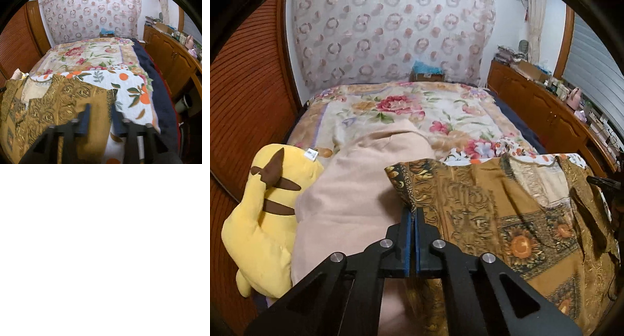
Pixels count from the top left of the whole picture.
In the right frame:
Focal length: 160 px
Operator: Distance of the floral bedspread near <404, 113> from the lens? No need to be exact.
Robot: It's about 78 centimetres away.
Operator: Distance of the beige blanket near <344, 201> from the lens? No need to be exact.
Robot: It's about 14 centimetres away.
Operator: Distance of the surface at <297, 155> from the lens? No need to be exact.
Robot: It's about 31 centimetres away.
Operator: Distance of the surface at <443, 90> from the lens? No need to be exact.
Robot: It's about 104 centimetres away.
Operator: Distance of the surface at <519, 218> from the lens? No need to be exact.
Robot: It's about 17 centimetres away.
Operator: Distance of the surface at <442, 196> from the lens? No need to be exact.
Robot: It's about 15 centimetres away.
